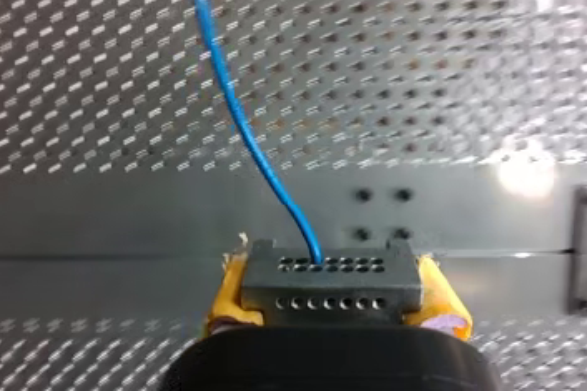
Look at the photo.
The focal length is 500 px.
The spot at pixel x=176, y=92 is 0 inches above the floor.
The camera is 15 inches above the floor.
